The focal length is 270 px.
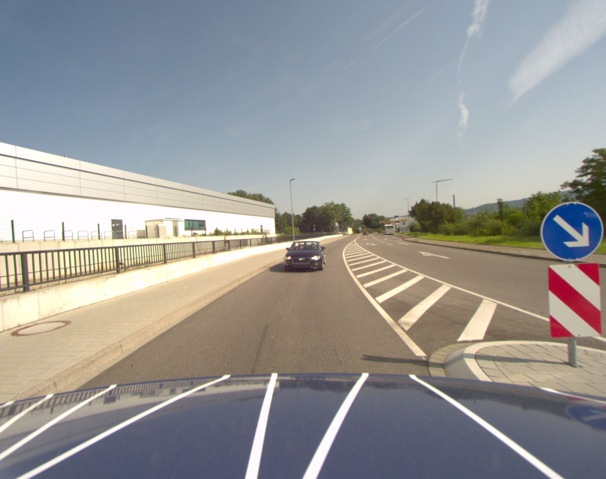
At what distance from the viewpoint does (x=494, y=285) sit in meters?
8.58

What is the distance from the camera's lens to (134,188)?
83.5 feet

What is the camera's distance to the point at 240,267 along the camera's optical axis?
13.9 m

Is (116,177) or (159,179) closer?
(116,177)

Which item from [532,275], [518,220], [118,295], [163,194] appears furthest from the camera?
[518,220]

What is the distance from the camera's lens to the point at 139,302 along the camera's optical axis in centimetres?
659

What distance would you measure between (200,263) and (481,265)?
41.6 feet

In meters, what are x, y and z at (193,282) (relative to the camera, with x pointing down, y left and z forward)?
(1.64, 4.25, 9.92)

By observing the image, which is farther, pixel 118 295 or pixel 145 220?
pixel 145 220

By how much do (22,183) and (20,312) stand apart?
64.5 ft

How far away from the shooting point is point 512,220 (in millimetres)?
33976

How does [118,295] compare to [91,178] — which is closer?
[118,295]

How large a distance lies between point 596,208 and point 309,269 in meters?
25.7

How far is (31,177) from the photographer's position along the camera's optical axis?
1716 cm

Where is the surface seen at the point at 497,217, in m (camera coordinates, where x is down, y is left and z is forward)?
(-2.75, -23.86, 36.31)

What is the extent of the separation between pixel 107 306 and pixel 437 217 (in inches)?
1976

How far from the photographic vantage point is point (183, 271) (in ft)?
34.5

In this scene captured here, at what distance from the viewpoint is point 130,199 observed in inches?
982

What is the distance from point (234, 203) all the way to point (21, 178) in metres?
29.0

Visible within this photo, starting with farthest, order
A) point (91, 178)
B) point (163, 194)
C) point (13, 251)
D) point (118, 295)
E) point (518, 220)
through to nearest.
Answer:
point (518, 220) → point (163, 194) → point (91, 178) → point (13, 251) → point (118, 295)

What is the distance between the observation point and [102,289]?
626 centimetres

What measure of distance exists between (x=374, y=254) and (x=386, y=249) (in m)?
4.72

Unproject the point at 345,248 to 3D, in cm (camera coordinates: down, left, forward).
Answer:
(89, -378, 2571)
